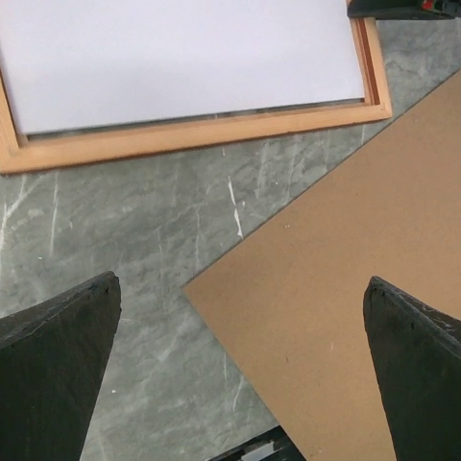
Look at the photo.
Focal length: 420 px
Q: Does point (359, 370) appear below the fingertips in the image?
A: yes
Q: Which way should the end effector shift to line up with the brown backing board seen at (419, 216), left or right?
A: right
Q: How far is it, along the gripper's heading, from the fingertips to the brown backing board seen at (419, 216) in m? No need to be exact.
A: ~0.21 m
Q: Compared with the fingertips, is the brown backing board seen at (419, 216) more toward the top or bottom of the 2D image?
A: top
